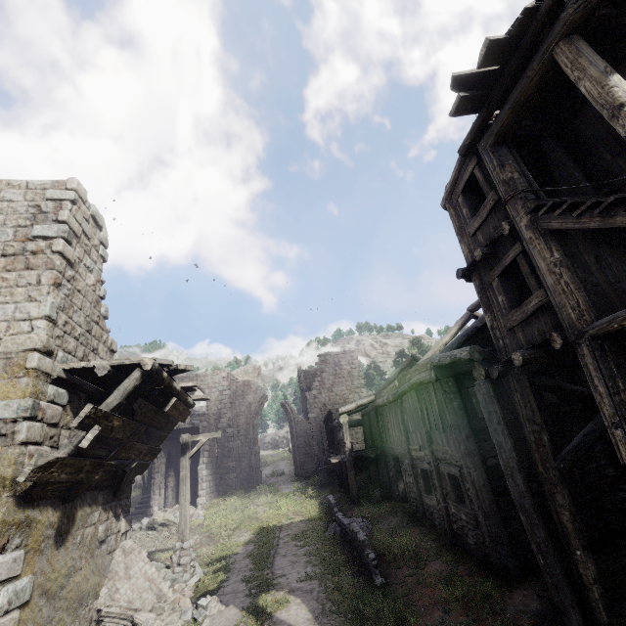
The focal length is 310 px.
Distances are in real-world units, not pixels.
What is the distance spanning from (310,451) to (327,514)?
12690 millimetres

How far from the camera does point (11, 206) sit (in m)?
7.67

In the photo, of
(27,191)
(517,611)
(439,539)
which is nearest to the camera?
(517,611)

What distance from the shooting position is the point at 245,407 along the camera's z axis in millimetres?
29609

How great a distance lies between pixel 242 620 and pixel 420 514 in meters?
8.48

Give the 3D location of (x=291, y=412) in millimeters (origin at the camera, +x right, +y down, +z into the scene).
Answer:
(-1991, 9402, 29641)

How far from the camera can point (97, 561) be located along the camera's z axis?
7.90 meters

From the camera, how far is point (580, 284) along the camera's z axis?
5840 millimetres

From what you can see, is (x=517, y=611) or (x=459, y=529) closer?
(x=517, y=611)

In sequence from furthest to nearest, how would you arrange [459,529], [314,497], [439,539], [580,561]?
[314,497], [439,539], [459,529], [580,561]

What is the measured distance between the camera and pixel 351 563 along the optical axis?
399 inches

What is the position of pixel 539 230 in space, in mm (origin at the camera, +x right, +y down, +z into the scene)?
(4640, -1694, 6414)

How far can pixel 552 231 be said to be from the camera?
641 cm

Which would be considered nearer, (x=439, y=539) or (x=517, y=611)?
(x=517, y=611)

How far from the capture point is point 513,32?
5.97 meters

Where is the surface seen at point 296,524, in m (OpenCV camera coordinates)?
(-0.76, 10.01, 14.80)

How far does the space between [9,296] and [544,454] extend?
12.1 meters

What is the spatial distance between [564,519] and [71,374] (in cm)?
1112

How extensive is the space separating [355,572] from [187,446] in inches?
288

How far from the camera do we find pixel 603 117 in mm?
7012

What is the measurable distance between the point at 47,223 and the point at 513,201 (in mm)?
10929

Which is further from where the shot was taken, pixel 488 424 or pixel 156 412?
pixel 156 412

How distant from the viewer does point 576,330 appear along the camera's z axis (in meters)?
5.66
